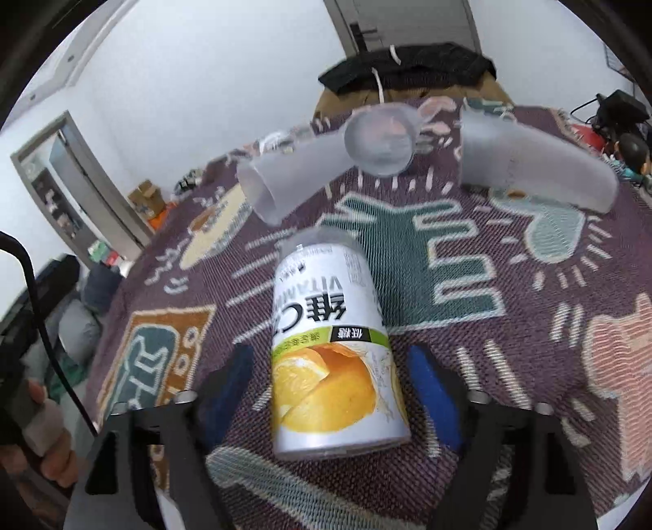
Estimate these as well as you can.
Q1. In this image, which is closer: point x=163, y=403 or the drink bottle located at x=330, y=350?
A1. the drink bottle located at x=330, y=350

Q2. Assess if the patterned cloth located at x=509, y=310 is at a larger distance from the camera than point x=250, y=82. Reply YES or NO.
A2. NO

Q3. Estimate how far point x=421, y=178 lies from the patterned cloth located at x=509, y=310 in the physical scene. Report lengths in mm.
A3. ~183 mm

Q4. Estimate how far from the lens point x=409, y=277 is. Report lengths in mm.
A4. ~181 mm

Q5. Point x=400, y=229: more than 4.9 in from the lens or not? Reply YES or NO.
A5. YES

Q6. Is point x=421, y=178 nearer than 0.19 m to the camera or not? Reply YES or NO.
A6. NO

